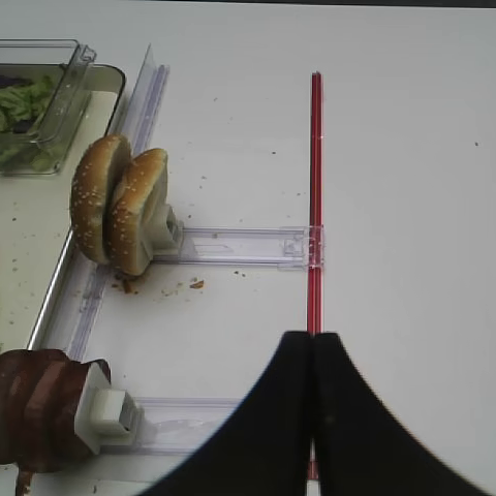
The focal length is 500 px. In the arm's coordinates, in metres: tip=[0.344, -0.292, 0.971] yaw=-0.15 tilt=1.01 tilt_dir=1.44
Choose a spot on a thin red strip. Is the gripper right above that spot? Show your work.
Thin red strip: pixel (315, 186)
Spot straight below the gripper: (318, 493)
Offset right in the picture ≈ -0.001 m
Offset up in the picture ≈ 0.235 m
Picture right, in the arm's axes = (cos(yaw), sin(yaw)) = (cos(-0.15), sin(-0.15)) = (0.989, -0.149)
Picture up, in the arm's axes = (-sin(yaw), cos(yaw)) = (0.149, 0.989)
Move = offset right * picture right + offset up * picture up = -0.001 * (0.989, -0.149) + 0.235 * (0.149, 0.989) = (0.034, 0.233) m
Goal = tip + move = (0.344, -0.292) + (0.034, 0.233) = (0.378, -0.059) m
Length of the move = sqrt(0.034^2 + 0.233^2) = 0.235 m
Lined up (within 0.02 m)? 0.235 >= 0.02, so no
